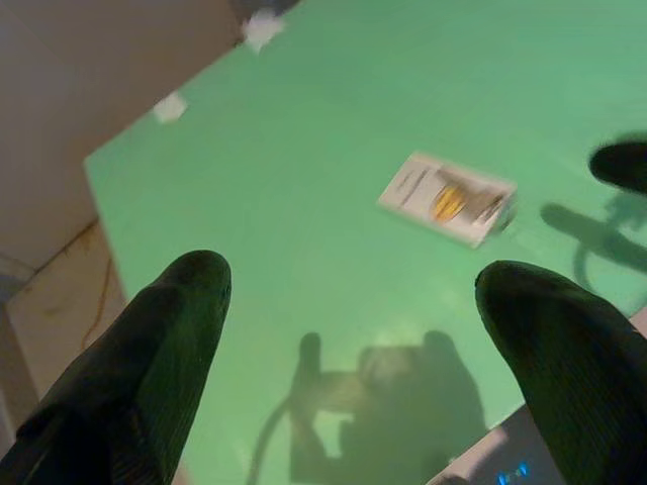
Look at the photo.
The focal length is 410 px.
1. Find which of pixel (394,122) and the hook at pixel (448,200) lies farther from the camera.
Pixel (394,122)
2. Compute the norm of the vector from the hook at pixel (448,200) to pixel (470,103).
~9.5 cm
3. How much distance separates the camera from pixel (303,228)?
~31.6 cm
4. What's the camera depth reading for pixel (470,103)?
~32.2 cm
